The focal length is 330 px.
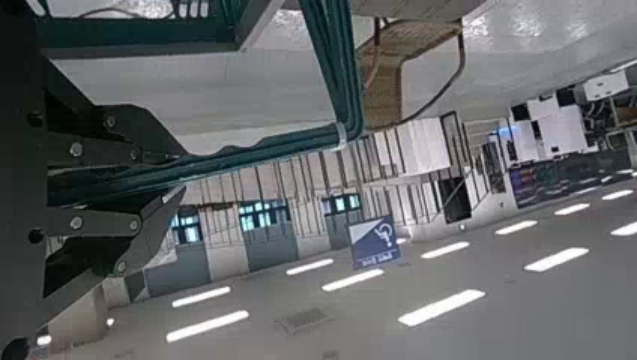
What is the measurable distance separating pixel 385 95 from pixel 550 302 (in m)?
3.306

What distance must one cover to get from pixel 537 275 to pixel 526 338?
5.474 ft

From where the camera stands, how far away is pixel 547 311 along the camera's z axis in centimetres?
336.8

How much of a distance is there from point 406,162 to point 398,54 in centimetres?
359.6

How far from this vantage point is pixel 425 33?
1485 mm

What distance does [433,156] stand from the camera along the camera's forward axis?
5221mm

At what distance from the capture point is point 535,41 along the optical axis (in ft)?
10.039

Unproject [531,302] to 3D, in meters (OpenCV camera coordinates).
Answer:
(2.363, 1.335, 3.631)

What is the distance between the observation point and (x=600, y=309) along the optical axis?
319.1 cm

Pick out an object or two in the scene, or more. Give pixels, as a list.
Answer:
- teal handle (343, 75)

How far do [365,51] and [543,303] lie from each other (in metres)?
3.589

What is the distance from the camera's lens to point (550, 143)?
18.187ft

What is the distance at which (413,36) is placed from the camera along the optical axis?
149.2 centimetres

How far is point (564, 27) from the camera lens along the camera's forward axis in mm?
2850

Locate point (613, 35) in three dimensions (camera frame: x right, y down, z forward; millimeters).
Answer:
(2938, -1497, 3257)
